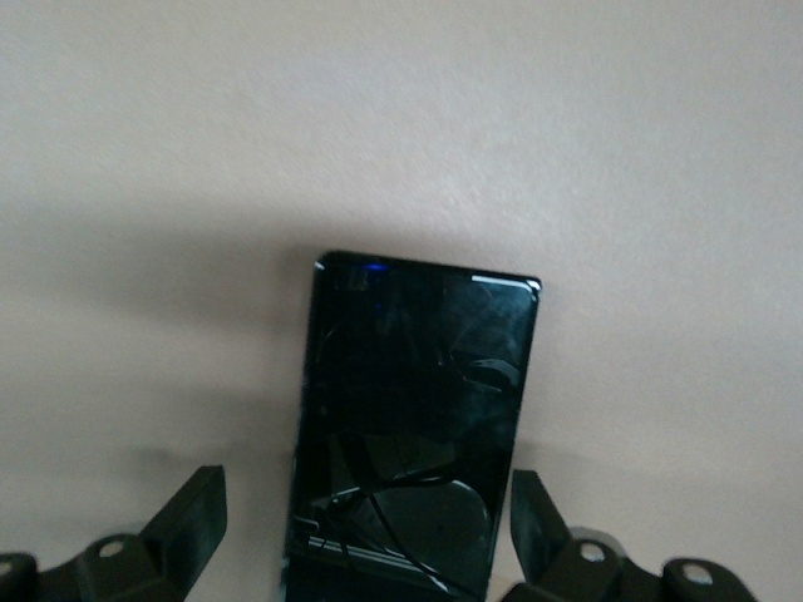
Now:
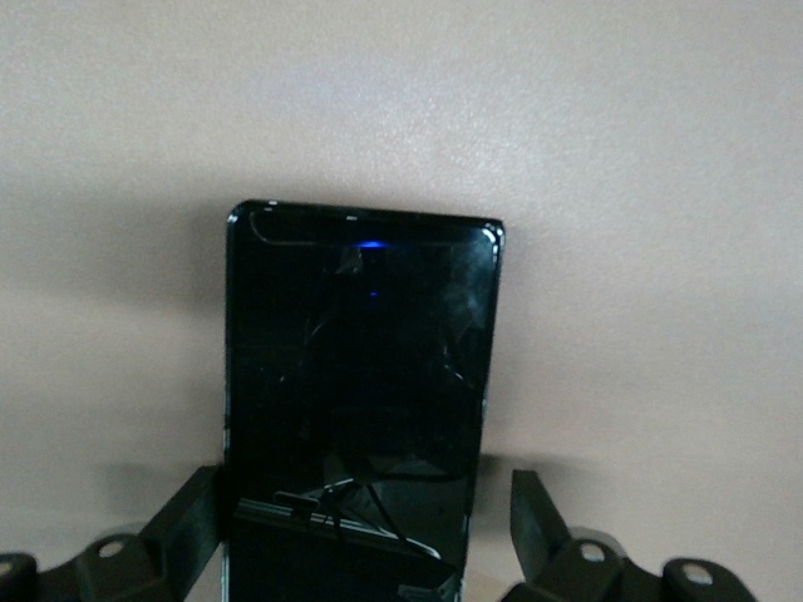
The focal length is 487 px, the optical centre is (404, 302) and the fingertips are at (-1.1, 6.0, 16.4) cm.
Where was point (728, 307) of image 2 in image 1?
[725, 353]
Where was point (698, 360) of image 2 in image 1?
[699, 396]
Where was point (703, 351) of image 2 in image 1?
[703, 389]
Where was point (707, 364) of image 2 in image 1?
[706, 400]
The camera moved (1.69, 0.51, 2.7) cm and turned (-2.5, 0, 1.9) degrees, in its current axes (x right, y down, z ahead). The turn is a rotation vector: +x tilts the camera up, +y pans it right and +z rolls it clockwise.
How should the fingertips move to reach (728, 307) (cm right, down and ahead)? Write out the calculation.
In image 1: (725, 353)
Lens distortion: small
With the camera's turn undone = (725, 353) rotated by (2.5, 0, -1.9) degrees = (725, 321)
Disparity in y = 321 - 307 = 14 px
Pixels from centre = 321 - 302 = 19 px
Depth = (focal length * move down - pixels from centre * move ahead) / disparity = (487 * 0.51 - 19 * 2.7) / 14 = (248.37 - 51.3) / 14 = 197.07 / 14 = 14.1 cm
Right of the camera = (x - centre x) * depth / focal length = (728 - 404) * 14.1 / 487 = 9.4 cm
Down from the camera = (y - centre y) * depth / focal length = (307 - 302) * 14.1 / 487 = 0.1 cm
Offset = (right, down, depth) - fingertips = (9.4, 0.1, 14.1) - (-1.1, 6.0, 16.4) = (10.5, -5.9, -2.3) cm
Between the fingers? no
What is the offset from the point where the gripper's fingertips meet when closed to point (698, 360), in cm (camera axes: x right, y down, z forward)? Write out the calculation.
In image 1: (699, 396)
Lens distortion: small
With the camera's turn undone = (699, 396) rotated by (2.5, 0, -1.9) degrees = (700, 364)
Disparity in y = 364 - 360 = 4 px, too small to triangulate
Estimated depth: about 14.7 cm
Right of the camera = (x - centre x) * depth / focal length = (698 - 404) * 14.7 / 487 = 8.9 cm
Down from the camera = (y - centre y) * depth / focal length = (360 - 302) * 14.7 / 487 = 1.8 cm
Offset = (right, down, depth) - fingertips = (8.9, 1.8, 14.7) - (-1.1, 6.0, 16.4) = (10.0, -4.2, -1.7) cm
Between the fingers? no
